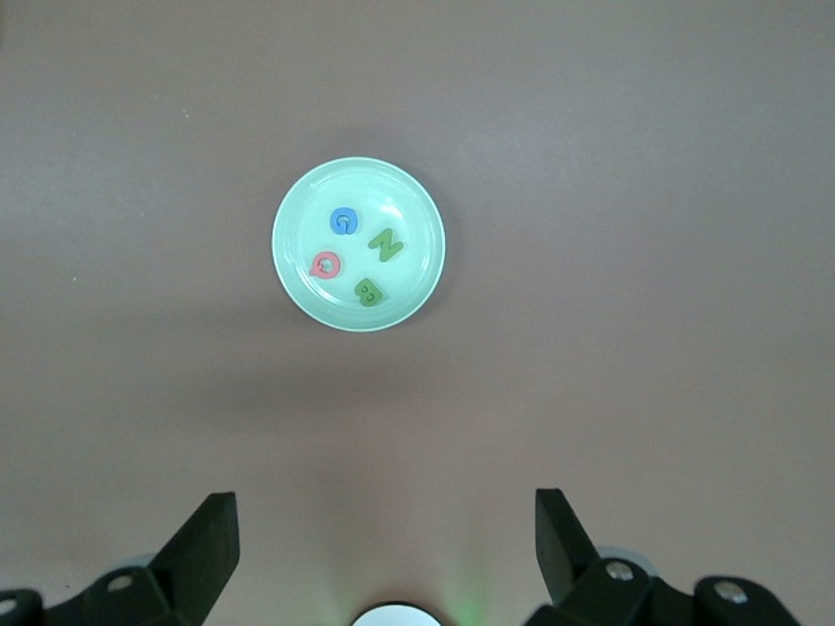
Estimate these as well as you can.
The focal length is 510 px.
Tell me if the green plate is wider than 31 cm. Answer: no
